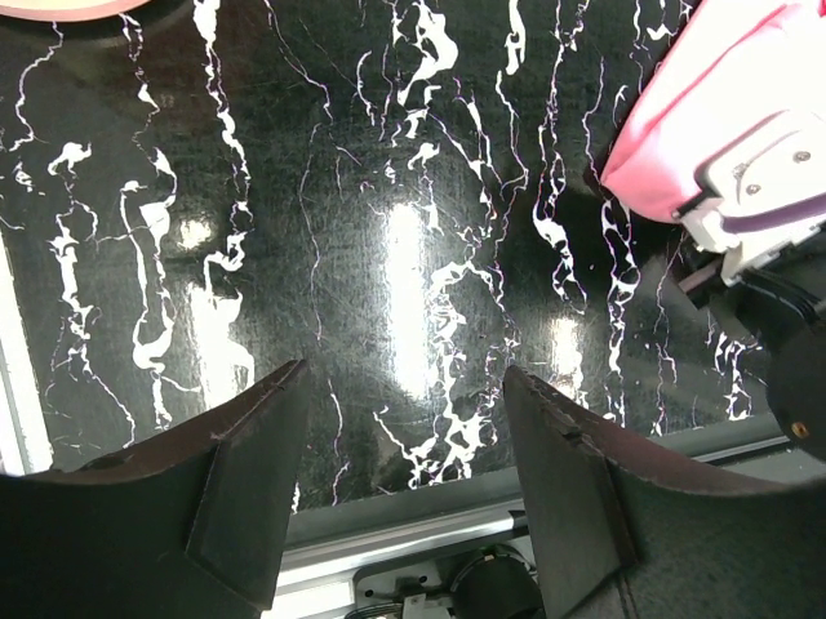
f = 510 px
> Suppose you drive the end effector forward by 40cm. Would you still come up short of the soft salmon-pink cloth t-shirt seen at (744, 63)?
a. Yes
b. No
b. No
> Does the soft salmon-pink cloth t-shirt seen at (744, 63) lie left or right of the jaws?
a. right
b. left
a. right
